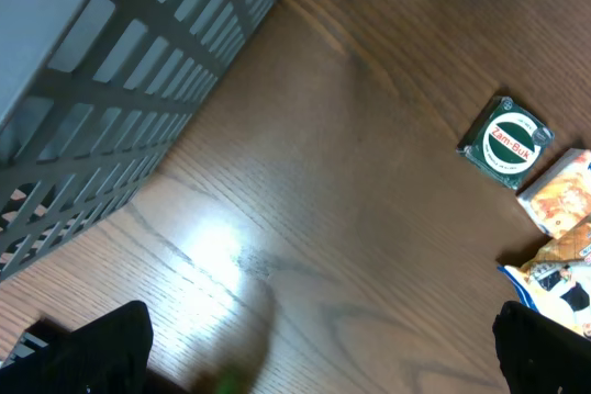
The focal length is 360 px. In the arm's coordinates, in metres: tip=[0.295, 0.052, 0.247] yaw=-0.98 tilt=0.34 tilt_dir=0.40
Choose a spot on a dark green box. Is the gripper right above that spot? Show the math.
Dark green box: pixel (506, 141)
Where the gripper would land: (301, 199)
Offset right in the picture: about 0.188 m
Offset up in the picture: about 0.058 m
Picture right, in the arm's axes = (cos(yaw), sin(yaw)) = (cos(-0.98), sin(-0.98)) = (0.557, -0.830)
Picture up, in the arm's axes = (-sin(yaw), cos(yaw)) = (0.830, 0.557)
Move = offset right * picture right + offset up * picture up = 0.188 * (0.557, -0.830) + 0.058 * (0.830, 0.557) = (0.153, -0.124) m
New position = tip + move = (0.295, 0.052) + (0.153, -0.124) = (0.448, -0.072) m
Length of the move = sqrt(0.153^2 + (-0.124)^2) = 0.197 m
Lined up (within 0.02 m)? 0.197 >= 0.02, so no
